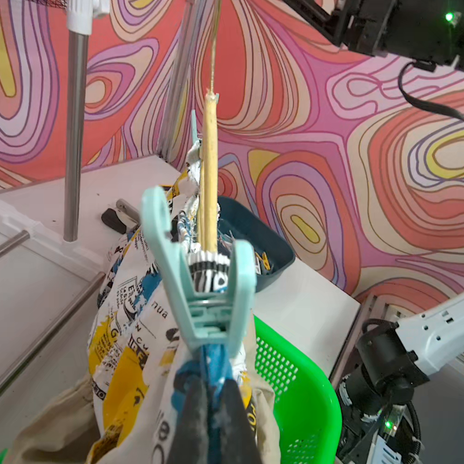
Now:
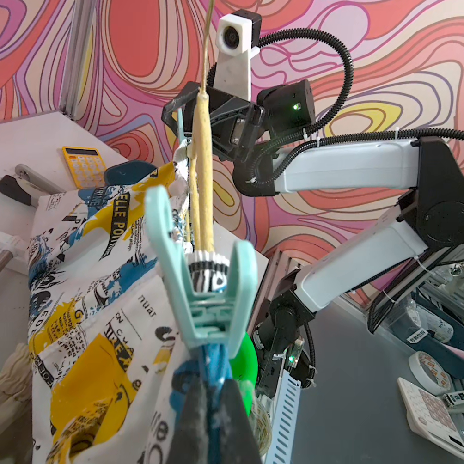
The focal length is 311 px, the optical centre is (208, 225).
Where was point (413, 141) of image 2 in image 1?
moved
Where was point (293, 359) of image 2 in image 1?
[390, 425]
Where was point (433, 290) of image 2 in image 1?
out of view
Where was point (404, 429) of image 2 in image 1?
out of view
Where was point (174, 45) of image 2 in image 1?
[259, 88]
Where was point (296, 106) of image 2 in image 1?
moved
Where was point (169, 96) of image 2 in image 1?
[253, 135]
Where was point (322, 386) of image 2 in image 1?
out of view
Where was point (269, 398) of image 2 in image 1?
out of view
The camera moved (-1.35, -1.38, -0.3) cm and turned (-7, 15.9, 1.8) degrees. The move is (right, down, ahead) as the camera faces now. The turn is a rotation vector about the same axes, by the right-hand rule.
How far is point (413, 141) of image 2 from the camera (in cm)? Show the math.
In image 1: it moved, so can't triangulate
Depth by eye ~ 38.5 cm
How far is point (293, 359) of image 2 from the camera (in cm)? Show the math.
In image 1: (390, 425)
Lens distortion: small, but non-square pixels can throw off triangulation
Depth by eye ~ 60.1 cm
